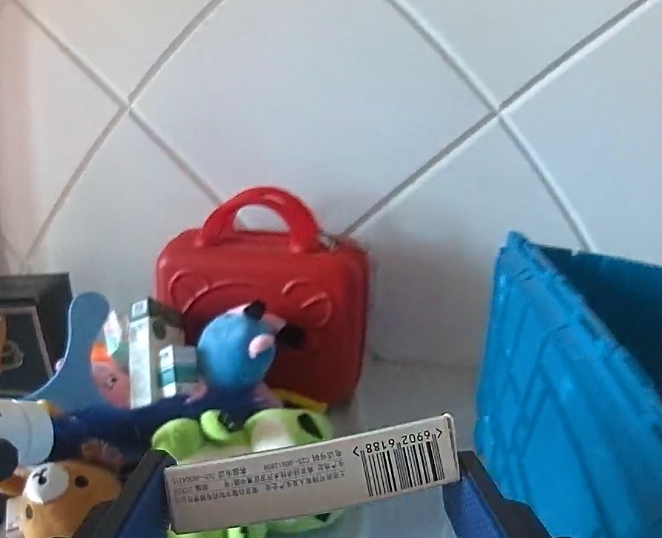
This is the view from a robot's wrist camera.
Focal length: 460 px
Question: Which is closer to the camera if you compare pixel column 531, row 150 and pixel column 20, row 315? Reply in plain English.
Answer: When pixel column 531, row 150 and pixel column 20, row 315 are compared by distance to the camera, the closer is pixel column 20, row 315.

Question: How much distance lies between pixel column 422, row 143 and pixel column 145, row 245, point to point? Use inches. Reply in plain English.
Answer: The vector from pixel column 422, row 143 to pixel column 145, row 245 has a length of 17.9 in.

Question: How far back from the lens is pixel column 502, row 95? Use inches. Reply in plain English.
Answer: Judging by eye, pixel column 502, row 95 is 24.9 in from the camera.

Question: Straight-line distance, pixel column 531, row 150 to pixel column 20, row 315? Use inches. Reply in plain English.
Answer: In the real scene, pixel column 531, row 150 and pixel column 20, row 315 are separated by 31.9 in, point to point.

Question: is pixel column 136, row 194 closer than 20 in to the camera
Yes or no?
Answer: no

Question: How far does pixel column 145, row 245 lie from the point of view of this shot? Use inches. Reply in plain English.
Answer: From the lens, pixel column 145, row 245 is about 27.1 in away.

